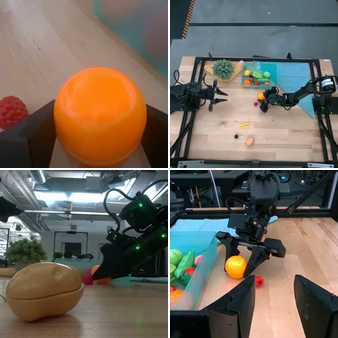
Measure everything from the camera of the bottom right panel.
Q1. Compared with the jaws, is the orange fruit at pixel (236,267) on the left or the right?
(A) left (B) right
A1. A

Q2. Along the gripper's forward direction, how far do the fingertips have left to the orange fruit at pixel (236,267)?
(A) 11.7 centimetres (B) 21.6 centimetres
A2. B

